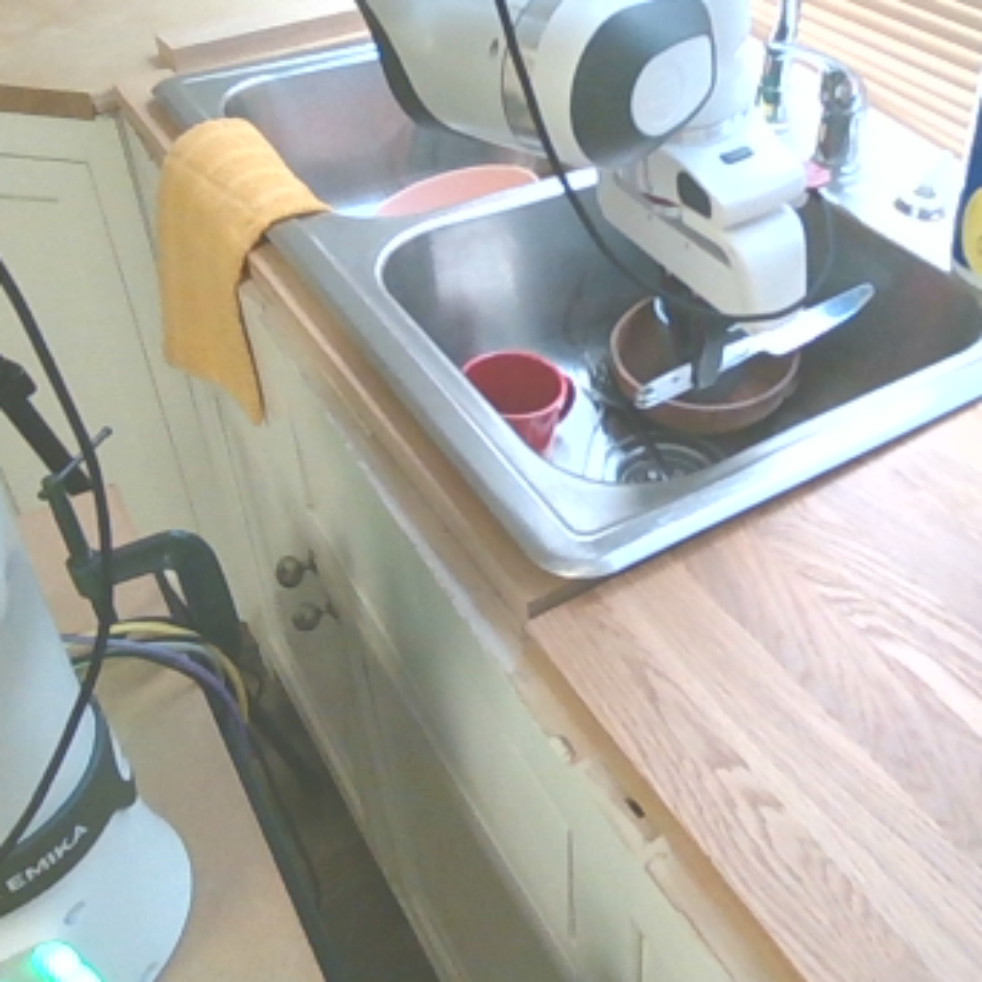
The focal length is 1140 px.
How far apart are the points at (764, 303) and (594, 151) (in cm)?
15.9
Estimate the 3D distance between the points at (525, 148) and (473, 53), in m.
0.056
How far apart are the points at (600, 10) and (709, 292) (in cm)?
21.5
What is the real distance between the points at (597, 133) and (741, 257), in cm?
13.2
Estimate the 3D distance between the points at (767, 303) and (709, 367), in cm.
13.7
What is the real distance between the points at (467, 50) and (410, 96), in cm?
5.5
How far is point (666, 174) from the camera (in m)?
0.680
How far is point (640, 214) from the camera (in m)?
0.782
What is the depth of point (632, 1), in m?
0.585
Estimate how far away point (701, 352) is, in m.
0.801
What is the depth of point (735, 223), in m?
0.660
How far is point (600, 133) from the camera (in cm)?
58.2
